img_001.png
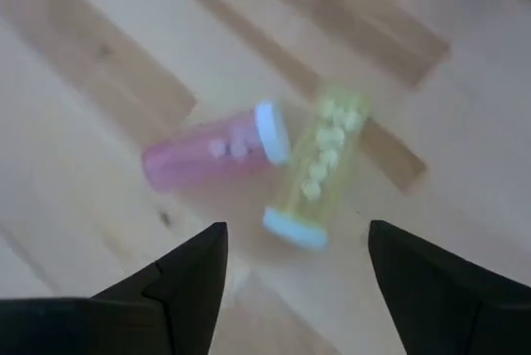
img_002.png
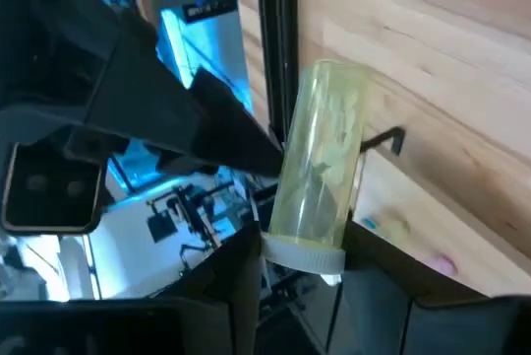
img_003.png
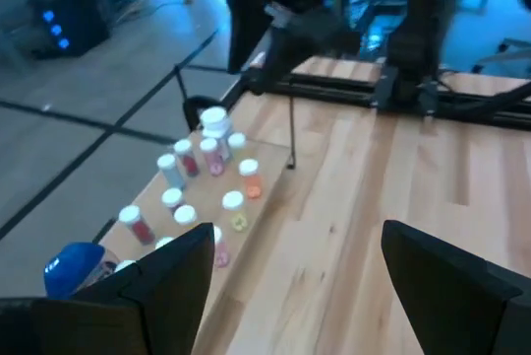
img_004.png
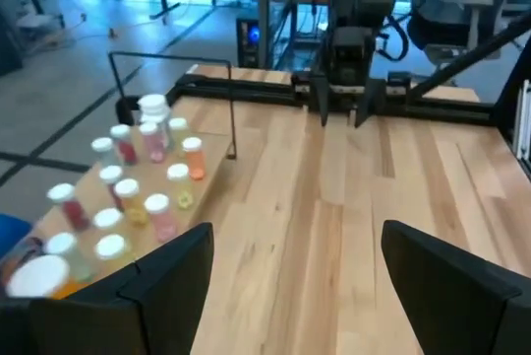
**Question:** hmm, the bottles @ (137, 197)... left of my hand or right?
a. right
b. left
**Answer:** b. left

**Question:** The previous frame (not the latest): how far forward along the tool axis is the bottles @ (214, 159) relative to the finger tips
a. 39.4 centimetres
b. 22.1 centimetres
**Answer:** a. 39.4 centimetres

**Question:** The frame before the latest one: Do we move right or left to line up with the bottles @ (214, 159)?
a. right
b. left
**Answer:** b. left

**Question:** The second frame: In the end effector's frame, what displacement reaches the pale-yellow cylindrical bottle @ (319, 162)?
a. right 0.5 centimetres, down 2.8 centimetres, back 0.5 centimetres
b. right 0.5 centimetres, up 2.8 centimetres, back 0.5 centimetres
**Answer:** b. right 0.5 centimetres, up 2.8 centimetres, back 0.5 centimetres

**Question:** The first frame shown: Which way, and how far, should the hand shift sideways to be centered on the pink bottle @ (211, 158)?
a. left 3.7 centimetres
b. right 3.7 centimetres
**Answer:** a. left 3.7 centimetres

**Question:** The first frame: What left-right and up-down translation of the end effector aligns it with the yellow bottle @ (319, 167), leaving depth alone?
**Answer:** Right 1.2 centimetres, up 1.3 centimetres

